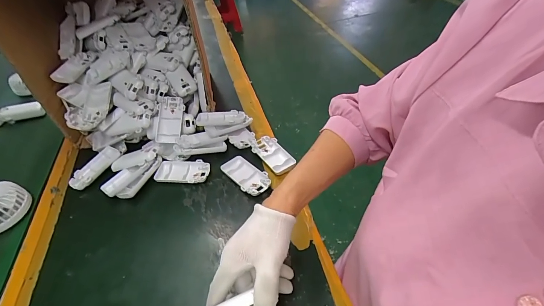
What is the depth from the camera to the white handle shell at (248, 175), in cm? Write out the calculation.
Opposite edges: (231, 159), (264, 191)
Physical size across the view ≈ 8.1 cm
Size in the image = √((264 − 231)² + (191 − 159)²) = 46 px
Focal length ≈ 290 px
Distance = focal length × physical size / size in the image = 290 × 8.1 / 46 = 51.1 cm
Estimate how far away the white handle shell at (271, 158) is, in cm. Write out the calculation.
Opposite edges: (257, 139), (288, 171)
Physical size across the view ≈ 8.3 cm
Size in the image = √((288 − 257)² + (171 − 139)²) = 45 px
Distance = focal length × physical size / size in the image = 290 × 8.3 / 45 = 53.5 cm
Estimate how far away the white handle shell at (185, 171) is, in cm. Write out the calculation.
Opposite edges: (156, 171), (210, 171)
Physical size across the view ≈ 9.6 cm
Size in the image = 210 − 156 = 54 px
Distance = focal length × physical size / size in the image = 290 × 9.6 / 54 = 51.6 cm
